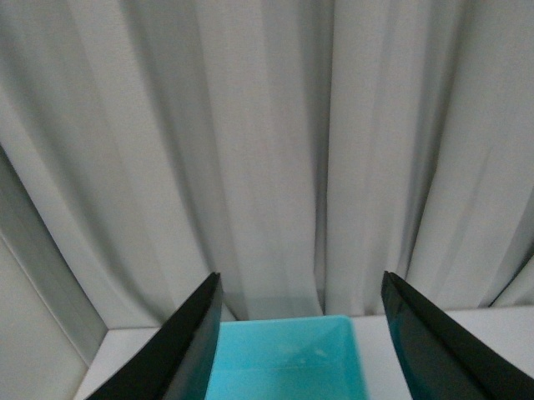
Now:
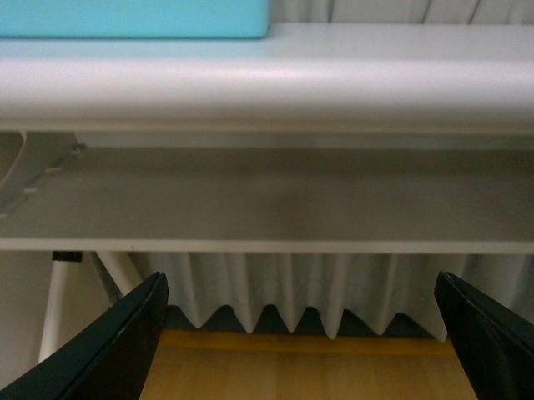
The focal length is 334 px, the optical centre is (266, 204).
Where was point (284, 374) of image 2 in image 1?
out of view
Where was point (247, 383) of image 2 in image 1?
out of view
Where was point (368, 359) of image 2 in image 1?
out of view
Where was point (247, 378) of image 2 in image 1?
out of view
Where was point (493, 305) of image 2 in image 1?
on the gripper
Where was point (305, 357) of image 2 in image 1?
out of view
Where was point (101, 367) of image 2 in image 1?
on the gripper
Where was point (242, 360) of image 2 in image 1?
out of view
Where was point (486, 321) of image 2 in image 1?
on the gripper
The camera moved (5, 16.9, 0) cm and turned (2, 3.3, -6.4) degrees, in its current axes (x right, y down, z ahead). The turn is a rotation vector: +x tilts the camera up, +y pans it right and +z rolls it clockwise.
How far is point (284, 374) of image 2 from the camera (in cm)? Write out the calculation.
Same point in image 1: out of view, so can't triangulate
Depth ≈ 78.1 cm
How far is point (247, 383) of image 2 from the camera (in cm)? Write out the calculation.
Same point in image 1: out of view, so can't triangulate
Depth ≈ 76.7 cm
